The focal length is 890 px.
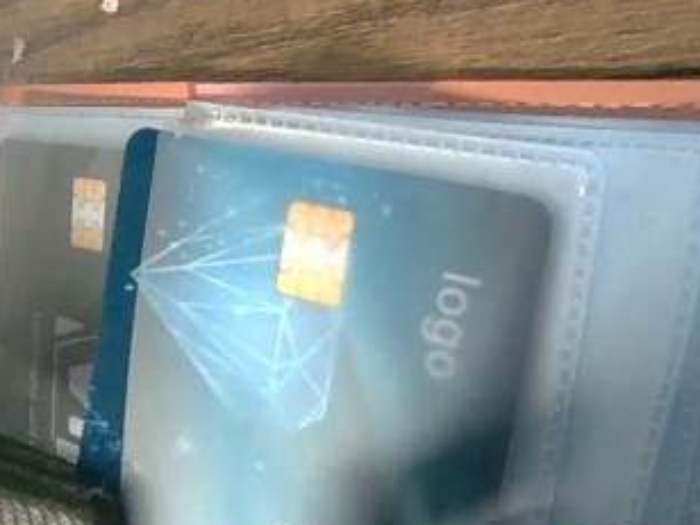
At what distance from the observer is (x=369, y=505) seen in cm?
9.9

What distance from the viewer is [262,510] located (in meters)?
0.106

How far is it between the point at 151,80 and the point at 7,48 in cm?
5.1

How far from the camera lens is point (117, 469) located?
115 mm

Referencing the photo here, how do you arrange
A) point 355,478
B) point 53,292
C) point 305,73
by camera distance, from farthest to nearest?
point 53,292 → point 305,73 → point 355,478

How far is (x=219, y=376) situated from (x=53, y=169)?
57 millimetres

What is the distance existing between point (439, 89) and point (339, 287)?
0.027m

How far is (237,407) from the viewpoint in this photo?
10.7cm

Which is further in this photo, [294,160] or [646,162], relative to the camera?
[294,160]

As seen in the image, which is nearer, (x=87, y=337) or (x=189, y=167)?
(x=189, y=167)

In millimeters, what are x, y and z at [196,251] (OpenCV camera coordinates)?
(-19, -1, 109)

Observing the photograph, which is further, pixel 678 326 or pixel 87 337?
pixel 87 337

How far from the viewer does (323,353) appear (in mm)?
101

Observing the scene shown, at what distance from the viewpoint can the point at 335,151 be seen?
0.101 metres

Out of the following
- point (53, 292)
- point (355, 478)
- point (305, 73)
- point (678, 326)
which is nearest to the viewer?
point (678, 326)

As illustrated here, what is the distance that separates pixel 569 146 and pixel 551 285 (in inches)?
0.54

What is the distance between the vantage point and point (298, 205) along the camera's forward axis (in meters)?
0.103

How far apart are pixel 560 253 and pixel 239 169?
0.132 feet

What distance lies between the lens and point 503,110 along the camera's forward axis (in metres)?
0.101

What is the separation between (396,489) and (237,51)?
7.0 centimetres

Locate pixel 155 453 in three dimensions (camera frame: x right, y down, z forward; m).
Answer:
(-0.025, 0.024, 0.112)

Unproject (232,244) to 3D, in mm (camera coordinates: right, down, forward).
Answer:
(-14, -2, 107)

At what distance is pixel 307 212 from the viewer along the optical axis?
10.2 centimetres
